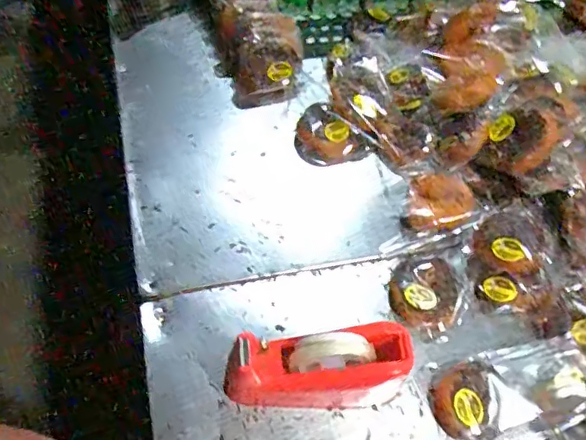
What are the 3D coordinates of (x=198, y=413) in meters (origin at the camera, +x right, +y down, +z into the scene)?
(-0.112, 0.228, 0.657)

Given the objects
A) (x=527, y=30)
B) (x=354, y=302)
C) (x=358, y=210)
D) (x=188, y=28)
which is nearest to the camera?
(x=354, y=302)

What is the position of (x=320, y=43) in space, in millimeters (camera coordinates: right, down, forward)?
(51, -326, 1029)

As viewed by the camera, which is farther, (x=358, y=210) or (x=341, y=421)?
(x=358, y=210)

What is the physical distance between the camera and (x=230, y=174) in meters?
0.839

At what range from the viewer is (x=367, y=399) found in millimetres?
672

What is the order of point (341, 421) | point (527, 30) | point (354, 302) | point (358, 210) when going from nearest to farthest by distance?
1. point (341, 421)
2. point (354, 302)
3. point (358, 210)
4. point (527, 30)

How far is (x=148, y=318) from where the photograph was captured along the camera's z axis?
0.713 metres

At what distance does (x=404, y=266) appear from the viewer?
77.5 cm

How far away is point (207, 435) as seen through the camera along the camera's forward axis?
2.107 feet

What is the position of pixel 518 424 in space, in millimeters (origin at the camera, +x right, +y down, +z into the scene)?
(271, 245, 668)

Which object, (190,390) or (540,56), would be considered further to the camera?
(540,56)

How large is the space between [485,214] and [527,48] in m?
0.437

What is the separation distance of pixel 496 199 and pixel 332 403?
37.0 centimetres

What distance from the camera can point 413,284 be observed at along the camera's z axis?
28.72 inches

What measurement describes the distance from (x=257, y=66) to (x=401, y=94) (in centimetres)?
24.1

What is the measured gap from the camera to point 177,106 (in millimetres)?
918

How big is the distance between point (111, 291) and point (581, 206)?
635 mm

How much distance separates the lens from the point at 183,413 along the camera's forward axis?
2.149ft

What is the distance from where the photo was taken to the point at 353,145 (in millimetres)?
852

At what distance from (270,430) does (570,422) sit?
0.356 m

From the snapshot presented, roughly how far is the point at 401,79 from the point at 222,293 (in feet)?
1.532

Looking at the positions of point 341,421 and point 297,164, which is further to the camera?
point 297,164
